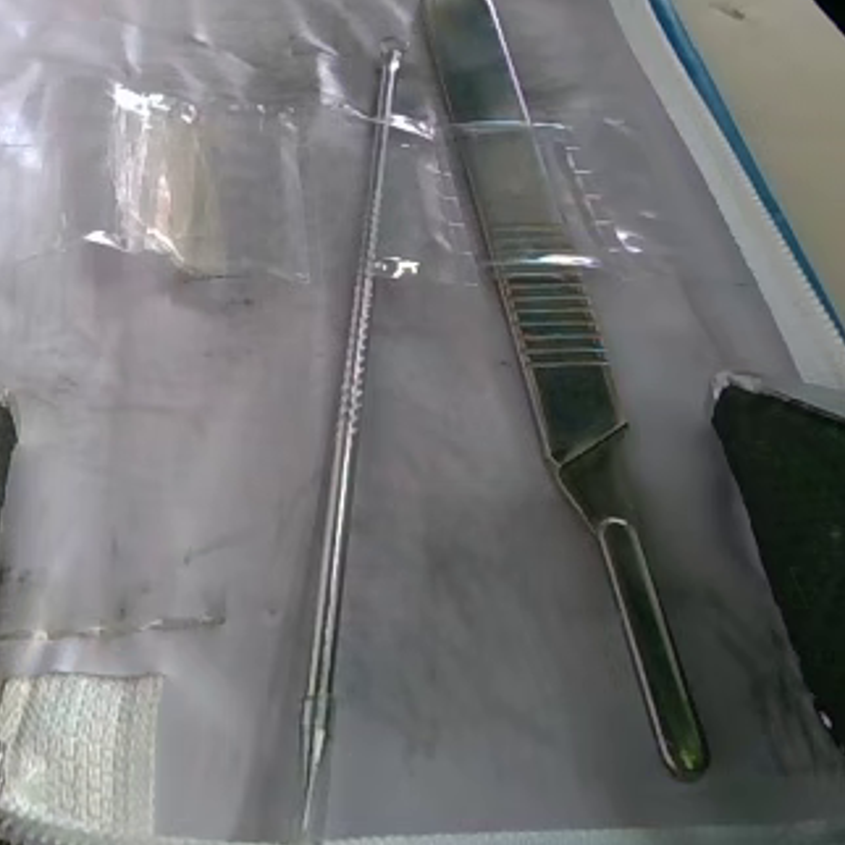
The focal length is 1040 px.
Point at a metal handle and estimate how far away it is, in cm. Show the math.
Pixel: (649, 641)
Edges: (608, 518), (693, 778)
Apparent span = sqrt((693 - 608)**2 + (778 - 518)**2) = 274 px
True span ~ 2.2 cm
Depth = focal length * true span / apparent span = 1040 * 2.2 / 274 = 8.4 cm
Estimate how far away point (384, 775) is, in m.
0.078
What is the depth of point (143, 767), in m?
0.079
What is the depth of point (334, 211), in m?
0.122
